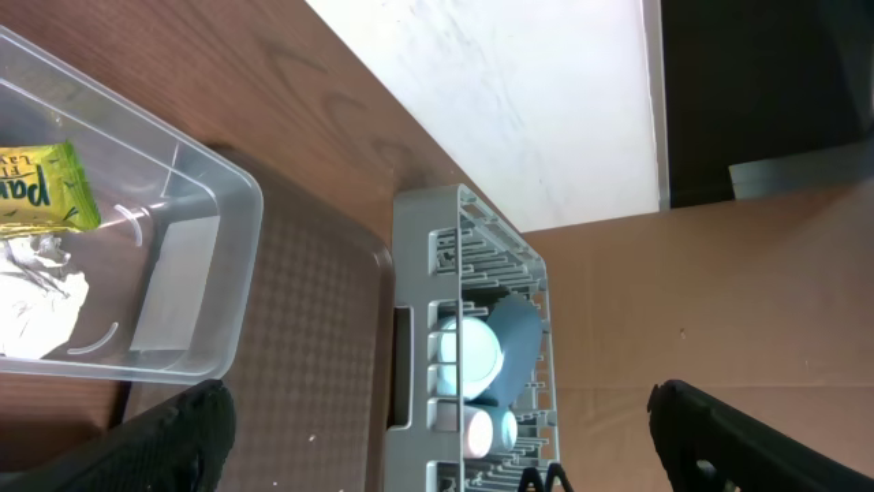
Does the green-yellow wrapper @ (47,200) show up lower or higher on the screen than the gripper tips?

The green-yellow wrapper @ (47,200) is higher in the 2D image.

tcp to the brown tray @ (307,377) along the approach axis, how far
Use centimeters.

Close to 26.7 centimeters.

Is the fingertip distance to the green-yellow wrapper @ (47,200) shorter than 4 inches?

Nope.

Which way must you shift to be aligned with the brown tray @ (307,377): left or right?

Going by the photo, left.

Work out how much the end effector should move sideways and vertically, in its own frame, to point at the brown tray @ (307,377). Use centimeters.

Move 13.2 centimeters to the left and 23.8 centimeters down.

